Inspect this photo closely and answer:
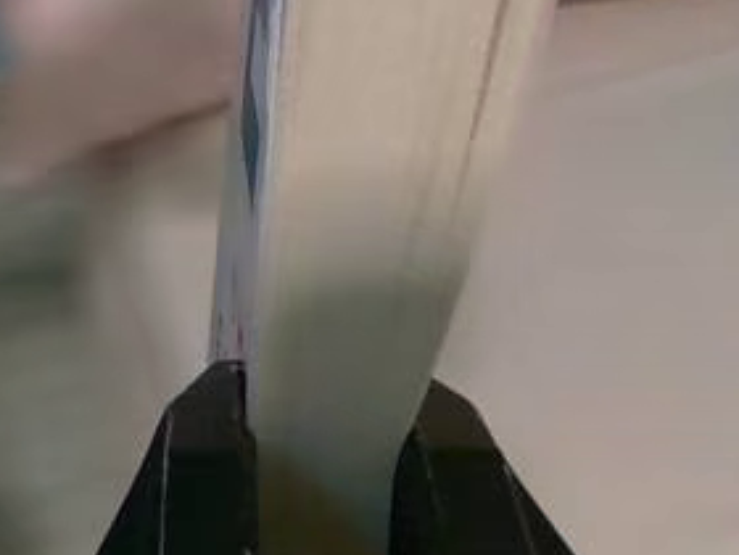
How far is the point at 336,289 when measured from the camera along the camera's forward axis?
0.252ft

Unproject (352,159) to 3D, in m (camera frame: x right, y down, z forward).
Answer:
(-0.001, -0.008, 0.073)

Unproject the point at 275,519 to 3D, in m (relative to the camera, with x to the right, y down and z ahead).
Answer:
(-0.008, 0.019, 0.086)

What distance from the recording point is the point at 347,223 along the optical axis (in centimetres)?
7.5

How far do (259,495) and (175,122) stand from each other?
1.676 feet

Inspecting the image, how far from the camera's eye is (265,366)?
79 mm

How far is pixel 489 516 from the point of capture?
0.260ft

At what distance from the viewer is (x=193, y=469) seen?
78 mm

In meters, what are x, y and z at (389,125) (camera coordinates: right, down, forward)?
(0.001, -0.010, 0.072)

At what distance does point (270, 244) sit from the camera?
75 mm

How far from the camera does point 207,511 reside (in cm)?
7.5

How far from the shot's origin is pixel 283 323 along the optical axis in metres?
0.078

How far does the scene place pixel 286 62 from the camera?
7.0cm
